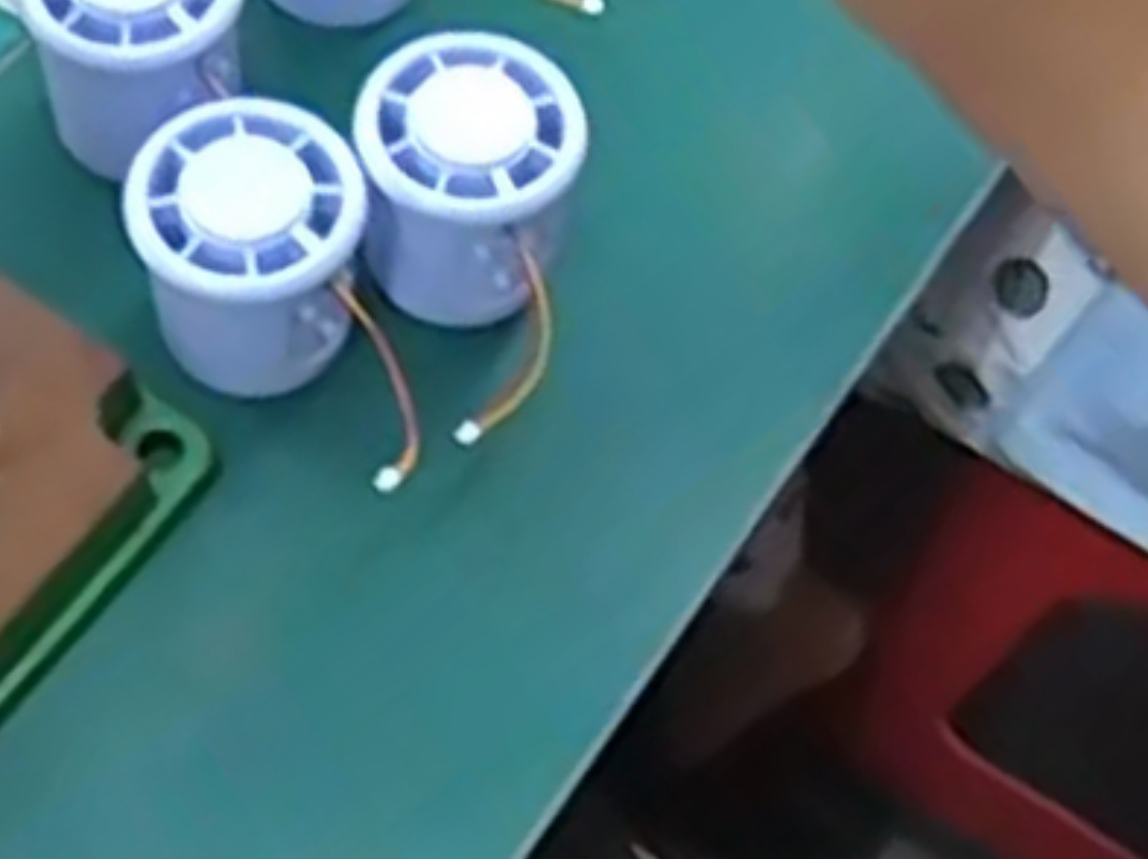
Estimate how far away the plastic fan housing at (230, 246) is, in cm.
48.6
